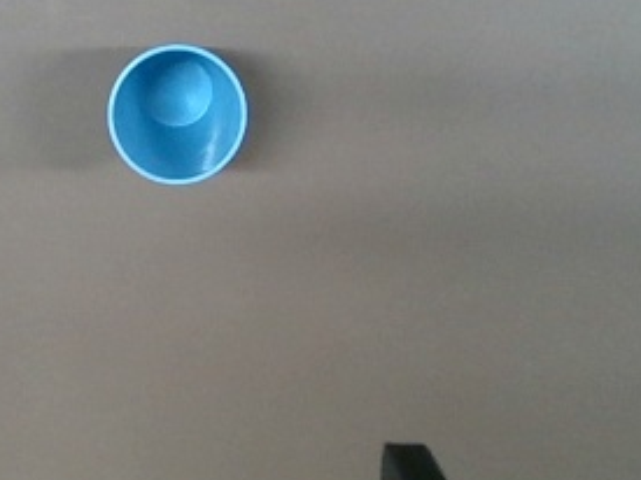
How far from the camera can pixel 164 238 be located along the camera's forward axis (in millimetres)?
628

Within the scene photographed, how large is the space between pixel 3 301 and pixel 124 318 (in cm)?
8.7

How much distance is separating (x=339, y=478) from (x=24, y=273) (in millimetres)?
279

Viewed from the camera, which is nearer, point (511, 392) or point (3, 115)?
point (3, 115)

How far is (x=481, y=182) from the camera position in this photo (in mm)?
655

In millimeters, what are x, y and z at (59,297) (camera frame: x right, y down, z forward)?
(-185, 41, 628)

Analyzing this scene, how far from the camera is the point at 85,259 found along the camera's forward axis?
2.045 feet

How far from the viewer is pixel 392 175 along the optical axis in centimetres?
64.3

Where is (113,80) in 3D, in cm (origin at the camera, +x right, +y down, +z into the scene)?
(-14.0, -10.7, 59.2)

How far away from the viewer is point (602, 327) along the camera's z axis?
2.300 feet

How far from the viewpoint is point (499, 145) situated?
64.9cm

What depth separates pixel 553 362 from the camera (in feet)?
2.305

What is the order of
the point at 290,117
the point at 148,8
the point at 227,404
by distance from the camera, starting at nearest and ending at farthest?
the point at 148,8 < the point at 290,117 < the point at 227,404

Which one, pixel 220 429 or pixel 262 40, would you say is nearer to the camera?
pixel 262 40

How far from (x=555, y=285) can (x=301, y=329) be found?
7.25 inches

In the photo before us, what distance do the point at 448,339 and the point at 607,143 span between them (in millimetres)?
176

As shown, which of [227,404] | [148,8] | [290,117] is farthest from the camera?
[227,404]

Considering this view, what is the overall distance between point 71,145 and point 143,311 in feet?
0.425

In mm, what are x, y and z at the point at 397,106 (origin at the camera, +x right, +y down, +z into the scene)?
(51, -92, 629)

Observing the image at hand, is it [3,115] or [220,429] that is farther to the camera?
[220,429]

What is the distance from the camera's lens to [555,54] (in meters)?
0.637

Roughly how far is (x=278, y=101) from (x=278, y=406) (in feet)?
0.737

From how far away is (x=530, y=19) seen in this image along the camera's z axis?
627 millimetres
